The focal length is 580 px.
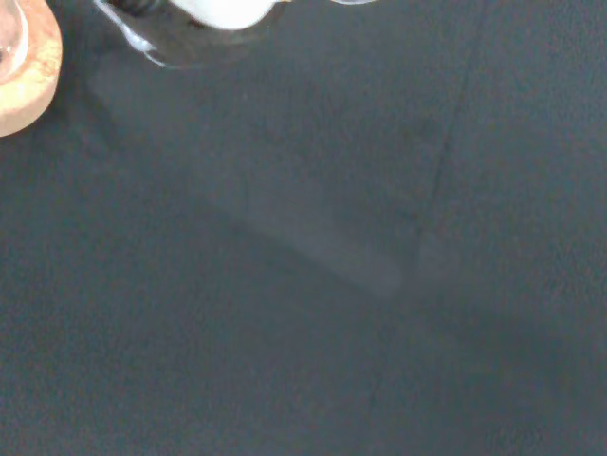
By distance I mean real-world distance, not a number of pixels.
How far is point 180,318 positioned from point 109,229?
58 mm

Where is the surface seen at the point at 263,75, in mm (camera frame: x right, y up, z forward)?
(-27, 95, 361)

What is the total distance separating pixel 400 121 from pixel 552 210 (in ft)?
0.50

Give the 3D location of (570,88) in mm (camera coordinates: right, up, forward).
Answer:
(229, 121, 507)

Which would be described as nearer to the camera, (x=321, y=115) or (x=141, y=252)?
(x=141, y=252)

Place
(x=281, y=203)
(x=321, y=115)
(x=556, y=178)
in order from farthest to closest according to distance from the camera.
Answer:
(x=556, y=178), (x=321, y=115), (x=281, y=203)

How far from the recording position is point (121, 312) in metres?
0.29

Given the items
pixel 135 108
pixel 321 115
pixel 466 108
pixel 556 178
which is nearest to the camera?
pixel 135 108

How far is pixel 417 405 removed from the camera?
14.22 inches

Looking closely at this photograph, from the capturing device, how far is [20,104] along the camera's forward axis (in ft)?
0.87

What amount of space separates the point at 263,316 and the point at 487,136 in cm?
23.6

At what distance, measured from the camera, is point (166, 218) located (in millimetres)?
311

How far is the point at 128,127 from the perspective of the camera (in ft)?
1.03

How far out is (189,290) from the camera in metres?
0.31

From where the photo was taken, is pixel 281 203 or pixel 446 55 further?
pixel 446 55

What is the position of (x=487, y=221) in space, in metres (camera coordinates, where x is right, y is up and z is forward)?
(0.133, 0.005, 0.425)

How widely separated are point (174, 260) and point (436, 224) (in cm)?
18.7

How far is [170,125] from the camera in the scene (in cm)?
32.4

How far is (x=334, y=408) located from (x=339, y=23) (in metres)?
0.25

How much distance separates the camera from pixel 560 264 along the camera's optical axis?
45.1 cm

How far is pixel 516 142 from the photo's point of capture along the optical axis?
45.9cm

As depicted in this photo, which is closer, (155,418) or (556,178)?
(155,418)

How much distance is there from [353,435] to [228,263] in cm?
12.3
